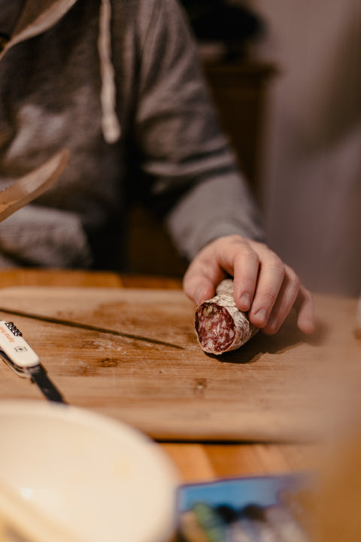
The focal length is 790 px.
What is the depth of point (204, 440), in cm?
51.6
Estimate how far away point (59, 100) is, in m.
0.826
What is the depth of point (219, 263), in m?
0.699
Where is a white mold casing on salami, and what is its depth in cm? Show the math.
Position in the image: (222, 322)
Opposite edges: (222, 281), (222, 352)
Size in the image = 352 - 281 = 71 px
Physical size: about 5.6 cm
Distance = focal length * physical size / size in the image = 790 * 5.6 / 71 = 62.3 cm
